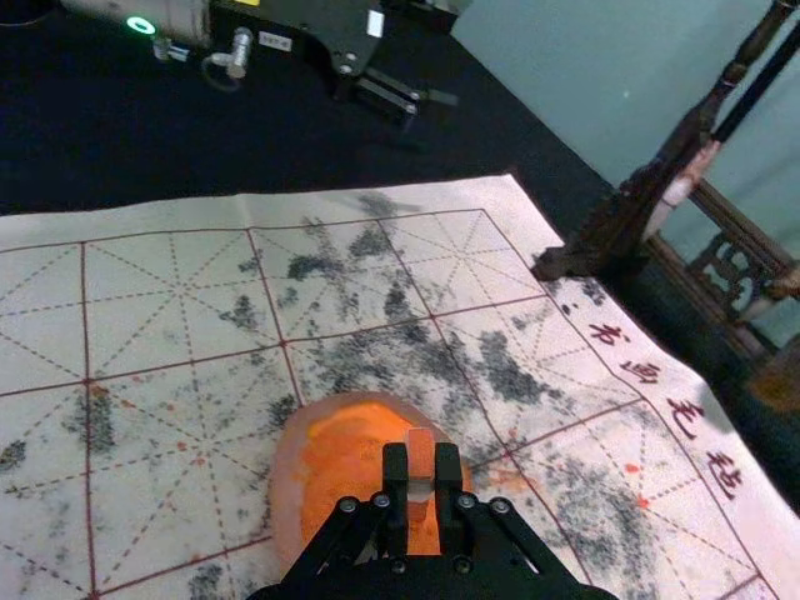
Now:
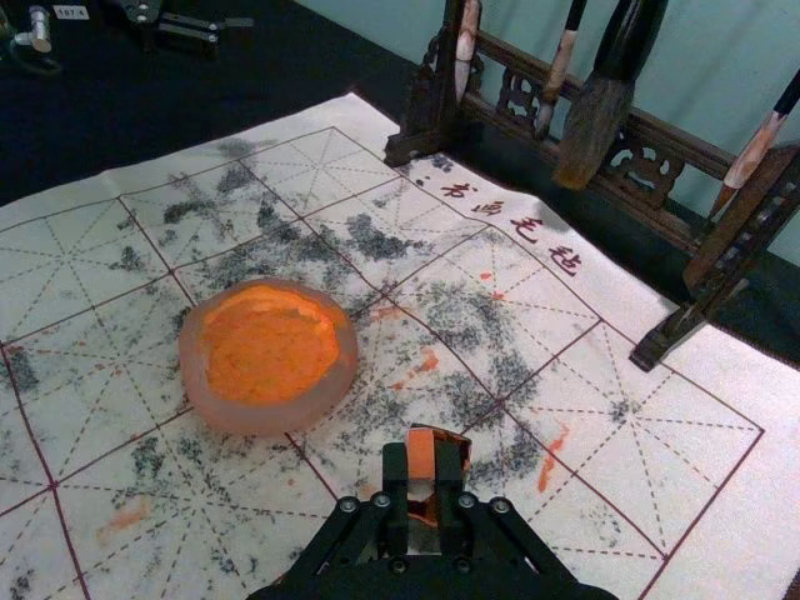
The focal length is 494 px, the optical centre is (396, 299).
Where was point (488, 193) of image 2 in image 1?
[641, 349]
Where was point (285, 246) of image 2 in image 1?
[409, 349]
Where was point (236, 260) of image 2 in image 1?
[354, 350]
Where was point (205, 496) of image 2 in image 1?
out of view
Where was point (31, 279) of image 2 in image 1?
[139, 305]
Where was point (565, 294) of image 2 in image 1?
[720, 523]
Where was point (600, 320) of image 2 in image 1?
[758, 575]
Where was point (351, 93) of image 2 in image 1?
[509, 174]
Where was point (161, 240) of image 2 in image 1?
[281, 299]
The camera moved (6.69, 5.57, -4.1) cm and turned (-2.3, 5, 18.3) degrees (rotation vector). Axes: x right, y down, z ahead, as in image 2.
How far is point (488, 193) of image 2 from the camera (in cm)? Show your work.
In image 1: (641, 349)
Lens distortion: small
Without the rotation = (641, 349) rotated by (2.3, -5, -18.3) degrees = (590, 258)
Parallax in x = 590 − 488 = 102 px
Pixels from centre = 590 − 396 = 194 px
Depth = (focal length × move right − pixels from centre × move ahead) / parallax = (494 × 6.69 − 194 × (-4.1)) / 102 = (3304.86 − (-795.4)) / 102 = 4100.26 / 102 = 40.2 cm
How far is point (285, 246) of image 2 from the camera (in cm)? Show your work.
In image 1: (409, 349)
Lens distortion: small
Without the rotation = (409, 349) rotated by (2.3, -5, -18.3) degrees = (378, 330)
Parallax in x = 378 − 285 = 93 px
Pixels from centre = 378 − 396 = -18 px
Depth = (focal length × move right − pixels from centre × move ahead) / parallax = (494 × 6.69 − (-18) × (-4.1)) / 93 = (3304.86 − 73.8) / 93 = 3231.06 / 93 = 34.7 cm
